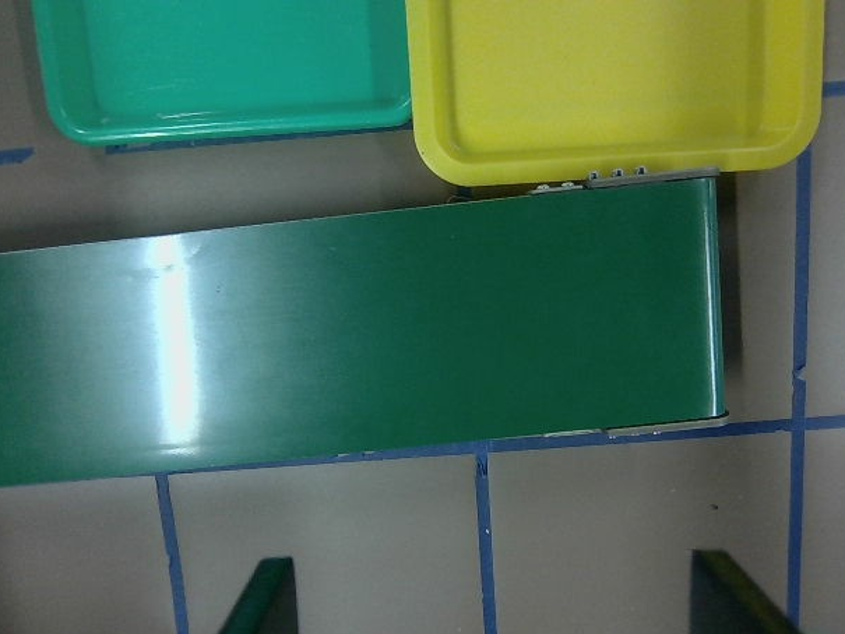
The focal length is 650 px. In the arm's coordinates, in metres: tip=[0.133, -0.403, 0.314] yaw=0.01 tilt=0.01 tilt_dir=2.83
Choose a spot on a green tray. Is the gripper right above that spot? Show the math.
Green tray: pixel (136, 70)
Where the gripper would land: (465, 383)
Gap right in the image: about -0.221 m
Gap up in the image: about 0.213 m
Image right, in the arm's axes = (cos(yaw), sin(yaw)) = (cos(0.01), sin(0.01)) = (1.000, 0.010)
Image up, in the arm's axes = (-sin(yaw), cos(yaw)) = (-0.010, 1.000)
Move = gap right * image right + gap up * image up = -0.221 * (1.000, 0.010) + 0.213 * (-0.010, 1.000) = (-0.223, 0.211) m
Goal = tip + move = (0.133, -0.403) + (-0.223, 0.211) = (-0.090, -0.192) m
Length of the move = sqrt((-0.223)^2 + 0.211^2) = 0.307 m
Lined up (within 0.02 m)? 0.307 >= 0.02, so no
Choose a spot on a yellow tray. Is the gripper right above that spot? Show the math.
Yellow tray: pixel (548, 90)
Where the gripper would land: (465, 383)
Gap right in the image: about 0.062 m
Gap up in the image: about 0.192 m
Image right, in the arm's axes = (cos(yaw), sin(yaw)) = (cos(0.01), sin(0.01)) = (1.000, 0.010)
Image up, in the arm's axes = (-sin(yaw), cos(yaw)) = (-0.010, 1.000)
Move = gap right * image right + gap up * image up = 0.062 * (1.000, 0.010) + 0.192 * (-0.010, 1.000) = (0.060, 0.193) m
Goal = tip + move = (0.133, -0.403) + (0.060, 0.193) = (0.193, -0.210) m
Length of the move = sqrt(0.060^2 + 0.193^2) = 0.202 m
Lined up (within 0.02 m)? 0.202 >= 0.02, so no
